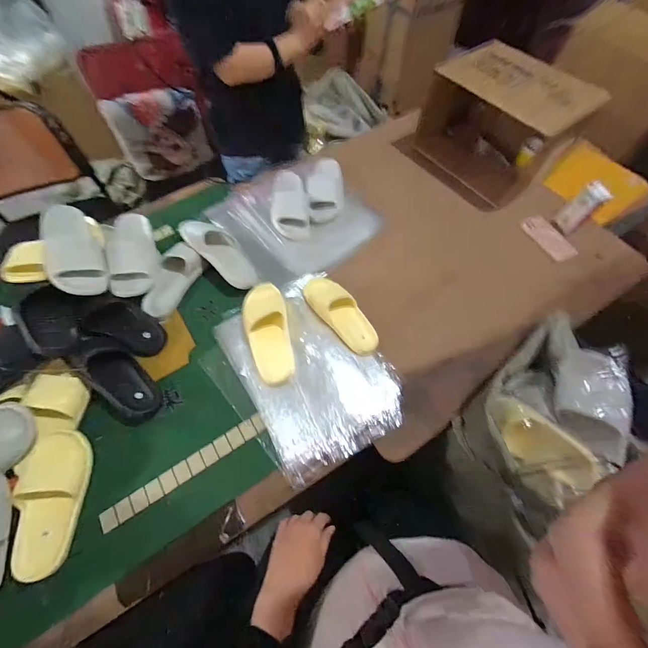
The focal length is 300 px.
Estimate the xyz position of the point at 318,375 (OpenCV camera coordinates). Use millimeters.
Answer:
(-12, 117, 693)

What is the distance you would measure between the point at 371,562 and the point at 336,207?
82.6 centimetres

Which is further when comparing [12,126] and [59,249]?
[12,126]

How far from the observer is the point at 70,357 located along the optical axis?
649 millimetres

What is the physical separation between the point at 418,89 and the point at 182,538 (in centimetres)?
197.3

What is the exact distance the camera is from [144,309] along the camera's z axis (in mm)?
755

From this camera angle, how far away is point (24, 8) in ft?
4.14

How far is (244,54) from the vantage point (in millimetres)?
727

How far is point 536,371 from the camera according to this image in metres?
0.68

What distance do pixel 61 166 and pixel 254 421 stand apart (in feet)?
5.57

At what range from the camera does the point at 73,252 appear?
0.70m

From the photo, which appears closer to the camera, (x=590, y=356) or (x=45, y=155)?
(x=590, y=356)

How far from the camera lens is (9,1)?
121.3 cm

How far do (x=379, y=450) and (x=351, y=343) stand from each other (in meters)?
0.24

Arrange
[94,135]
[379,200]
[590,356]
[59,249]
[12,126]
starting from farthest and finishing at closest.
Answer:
[94,135]
[12,126]
[379,200]
[59,249]
[590,356]

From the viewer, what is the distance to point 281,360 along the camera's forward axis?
705mm

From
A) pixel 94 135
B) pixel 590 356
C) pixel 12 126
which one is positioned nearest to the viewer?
pixel 590 356

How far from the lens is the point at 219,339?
2.440 ft

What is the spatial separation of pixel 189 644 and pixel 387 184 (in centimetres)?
125.0

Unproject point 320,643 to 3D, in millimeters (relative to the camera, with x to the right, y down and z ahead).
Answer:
(-4, 356, 337)

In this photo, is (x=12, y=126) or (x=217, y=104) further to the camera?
(x=12, y=126)

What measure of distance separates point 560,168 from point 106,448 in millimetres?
1777

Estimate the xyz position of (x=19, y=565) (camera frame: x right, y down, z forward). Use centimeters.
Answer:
(-52.9, 42.1, 52.6)
